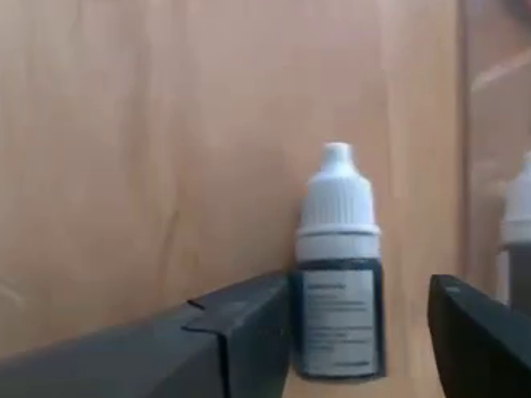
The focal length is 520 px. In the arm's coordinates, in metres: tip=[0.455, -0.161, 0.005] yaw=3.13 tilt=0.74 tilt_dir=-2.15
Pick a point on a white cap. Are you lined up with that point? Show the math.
White cap: at (337, 233)
Going straight down, the gripper lands at: (368, 293)
Gap right in the picture ≈ -0.011 m
Gap up in the picture ≈ 0.011 m
Picture right, in the arm's axes = (cos(yaw), sin(yaw)) = (cos(3.13), sin(3.13)) = (-1.000, 0.012)
Picture up, in the arm's axes = (-sin(yaw), cos(yaw)) = (-0.012, -1.000)
Move = gap right * picture right + gap up * picture up = -0.011 * (-1.000, 0.012) + 0.011 * (-0.012, -1.000) = (0.011, -0.011) m
New position = tip + move = (0.455, -0.161) + (0.011, -0.011) = (0.466, -0.172) m
Distance to move = sqrt(0.011^2 + (-0.011)^2) = 0.016 m
Lined up (within 0.02 m)? 0.016 < 0.02, so yes
